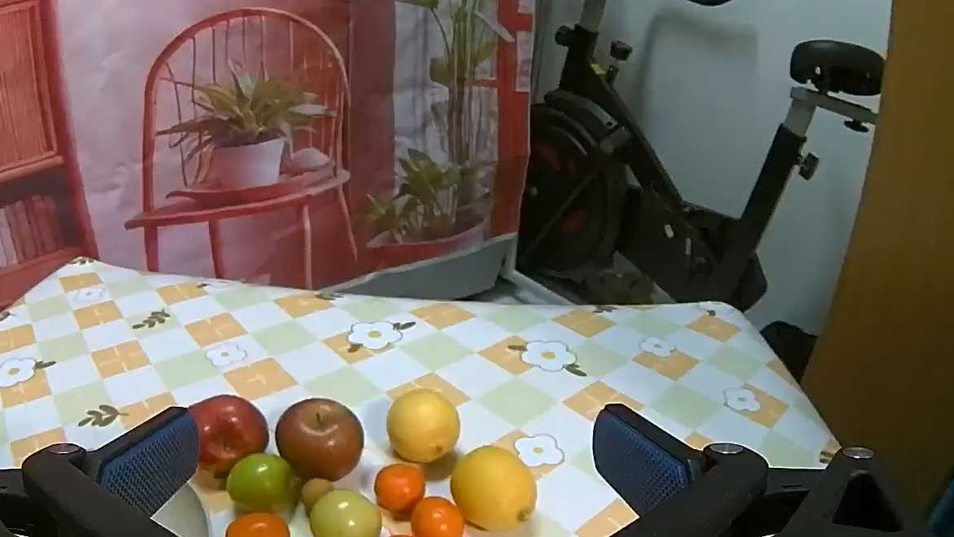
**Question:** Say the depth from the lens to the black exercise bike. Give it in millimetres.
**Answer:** 1435 millimeters

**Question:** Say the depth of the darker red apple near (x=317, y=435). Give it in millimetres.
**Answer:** 423 millimeters

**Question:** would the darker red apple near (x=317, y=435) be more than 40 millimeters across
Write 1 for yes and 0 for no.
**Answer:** 1

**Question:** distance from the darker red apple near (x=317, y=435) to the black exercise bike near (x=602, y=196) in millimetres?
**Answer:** 1196 millimeters

